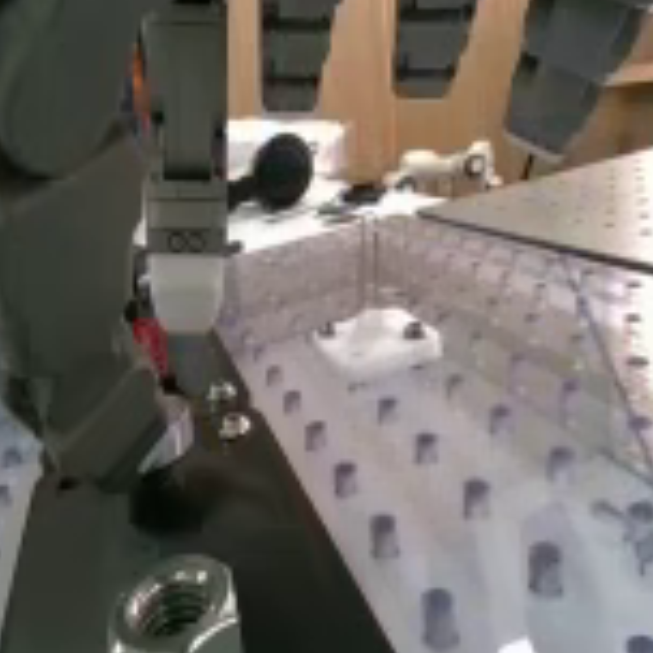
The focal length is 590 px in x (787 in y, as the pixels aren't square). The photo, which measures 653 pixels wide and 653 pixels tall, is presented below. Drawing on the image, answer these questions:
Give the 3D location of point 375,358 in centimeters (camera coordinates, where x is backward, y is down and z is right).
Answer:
(-20.9, 0.8, 1.7)

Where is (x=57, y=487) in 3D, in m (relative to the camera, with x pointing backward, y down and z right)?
(-0.159, 0.034, -0.075)

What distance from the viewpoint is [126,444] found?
10.4 cm

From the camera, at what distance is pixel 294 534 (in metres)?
0.127

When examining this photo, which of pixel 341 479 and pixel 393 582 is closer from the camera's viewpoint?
pixel 393 582

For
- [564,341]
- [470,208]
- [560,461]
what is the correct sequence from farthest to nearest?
[470,208] > [564,341] > [560,461]

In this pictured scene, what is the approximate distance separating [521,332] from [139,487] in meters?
0.145

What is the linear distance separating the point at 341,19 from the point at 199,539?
2.628 m

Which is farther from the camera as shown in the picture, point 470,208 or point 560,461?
point 470,208

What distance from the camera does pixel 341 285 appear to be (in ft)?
1.039

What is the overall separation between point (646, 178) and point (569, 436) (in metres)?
0.335

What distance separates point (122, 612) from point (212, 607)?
0.046ft

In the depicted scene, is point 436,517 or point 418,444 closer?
point 436,517

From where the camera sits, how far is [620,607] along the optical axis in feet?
0.364

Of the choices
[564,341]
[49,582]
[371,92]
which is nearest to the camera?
[49,582]

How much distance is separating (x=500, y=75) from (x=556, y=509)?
3044 mm

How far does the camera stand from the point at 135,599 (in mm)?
88

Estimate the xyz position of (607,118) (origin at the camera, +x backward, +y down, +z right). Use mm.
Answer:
(-2934, -759, 1348)

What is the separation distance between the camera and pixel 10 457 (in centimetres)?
19.8

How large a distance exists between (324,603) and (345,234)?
34.0 centimetres

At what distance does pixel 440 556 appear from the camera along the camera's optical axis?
0.129m

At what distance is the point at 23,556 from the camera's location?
0.132 metres

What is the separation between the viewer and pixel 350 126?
122.6 centimetres
